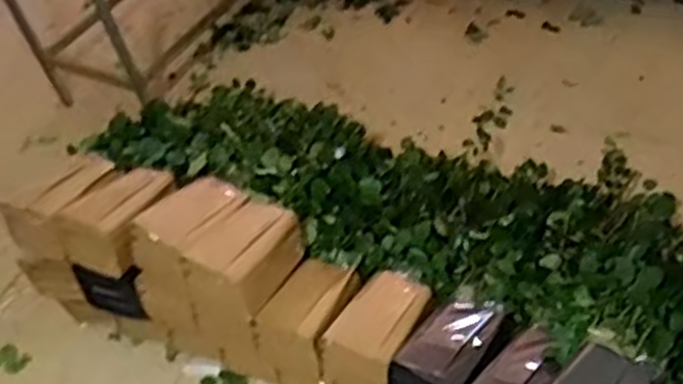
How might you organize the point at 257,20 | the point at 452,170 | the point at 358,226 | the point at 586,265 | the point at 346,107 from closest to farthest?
the point at 586,265 < the point at 358,226 < the point at 452,170 < the point at 346,107 < the point at 257,20

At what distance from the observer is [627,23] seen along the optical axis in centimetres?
252.9

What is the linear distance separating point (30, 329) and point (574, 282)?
1322 millimetres

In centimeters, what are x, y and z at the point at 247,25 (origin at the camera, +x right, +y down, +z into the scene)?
(-31.4, -56.9, 280.2)

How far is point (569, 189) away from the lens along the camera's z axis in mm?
1831

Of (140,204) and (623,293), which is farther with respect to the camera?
(140,204)

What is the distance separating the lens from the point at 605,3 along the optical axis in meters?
2.613

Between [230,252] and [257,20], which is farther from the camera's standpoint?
[257,20]

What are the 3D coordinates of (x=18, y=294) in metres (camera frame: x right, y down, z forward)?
(-0.812, 0.263, 2.092)

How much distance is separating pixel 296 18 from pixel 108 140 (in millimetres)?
1060

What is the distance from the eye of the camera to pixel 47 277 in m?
1.875

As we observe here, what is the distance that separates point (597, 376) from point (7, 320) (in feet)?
4.859

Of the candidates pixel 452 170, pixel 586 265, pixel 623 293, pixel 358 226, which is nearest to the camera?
pixel 623 293

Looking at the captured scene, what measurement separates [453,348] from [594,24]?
154.3 centimetres

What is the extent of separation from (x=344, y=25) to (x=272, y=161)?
117.7cm

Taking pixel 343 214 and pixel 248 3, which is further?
pixel 248 3

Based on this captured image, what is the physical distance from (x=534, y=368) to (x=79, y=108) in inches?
69.02

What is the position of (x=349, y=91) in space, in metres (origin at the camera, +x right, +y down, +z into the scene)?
(0.030, -0.314, 2.519)

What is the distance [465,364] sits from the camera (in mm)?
1412

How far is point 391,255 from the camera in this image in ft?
5.566

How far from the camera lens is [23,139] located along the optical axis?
2546 mm

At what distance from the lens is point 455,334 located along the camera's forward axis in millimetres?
1457

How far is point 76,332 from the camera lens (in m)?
1.966
